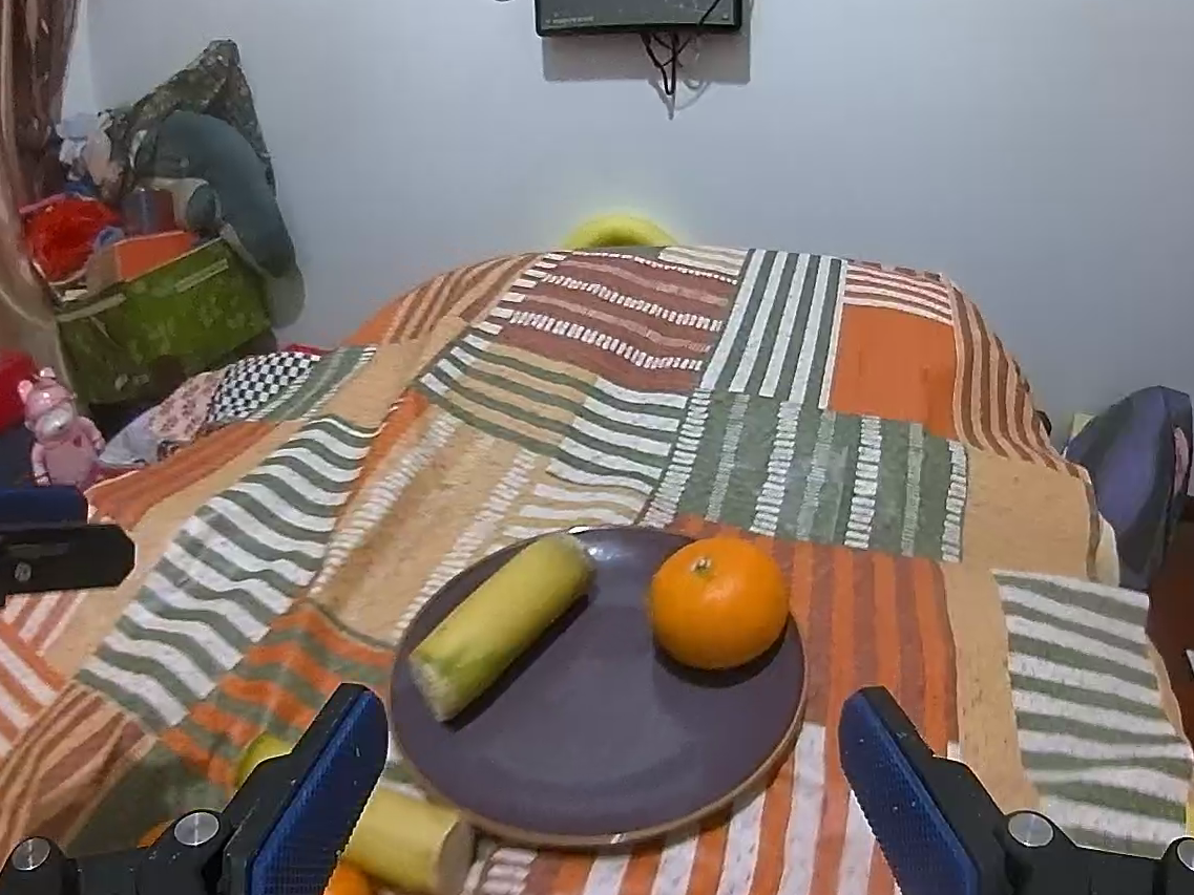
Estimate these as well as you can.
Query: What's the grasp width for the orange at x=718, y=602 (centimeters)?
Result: approx. 6 centimeters
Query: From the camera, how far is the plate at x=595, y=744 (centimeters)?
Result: approx. 27 centimeters
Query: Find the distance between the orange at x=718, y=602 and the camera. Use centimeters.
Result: approx. 27 centimeters
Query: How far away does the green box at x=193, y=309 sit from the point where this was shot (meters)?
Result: approx. 1.25 meters
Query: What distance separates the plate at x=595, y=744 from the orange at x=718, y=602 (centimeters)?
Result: approx. 8 centimeters
